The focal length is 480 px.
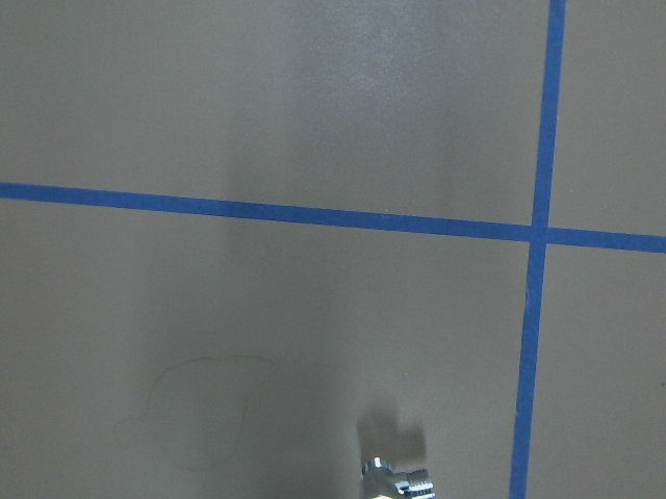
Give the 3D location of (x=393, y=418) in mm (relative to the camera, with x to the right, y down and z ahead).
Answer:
(37, 105, 294)

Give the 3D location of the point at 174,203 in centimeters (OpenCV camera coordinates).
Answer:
(-9.9, -2.8, 29.8)

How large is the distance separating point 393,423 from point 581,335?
0.127m

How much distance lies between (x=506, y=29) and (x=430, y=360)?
0.209 metres

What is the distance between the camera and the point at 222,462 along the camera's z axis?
0.296 metres

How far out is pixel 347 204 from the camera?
0.973ft

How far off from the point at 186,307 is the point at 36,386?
0.106 m

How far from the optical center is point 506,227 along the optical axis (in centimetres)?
29.4

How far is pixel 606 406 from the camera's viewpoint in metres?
0.292

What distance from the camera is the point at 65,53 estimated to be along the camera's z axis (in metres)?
0.301

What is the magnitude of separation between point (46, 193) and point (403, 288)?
9.06 inches

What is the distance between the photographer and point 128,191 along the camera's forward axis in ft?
0.981

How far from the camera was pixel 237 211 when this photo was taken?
0.298 metres

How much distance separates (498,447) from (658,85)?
24.3 centimetres

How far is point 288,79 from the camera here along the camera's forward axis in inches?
11.74

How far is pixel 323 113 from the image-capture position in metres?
0.298

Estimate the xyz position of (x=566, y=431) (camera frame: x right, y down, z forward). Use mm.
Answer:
(142, 113, 292)

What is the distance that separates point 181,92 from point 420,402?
0.797 feet
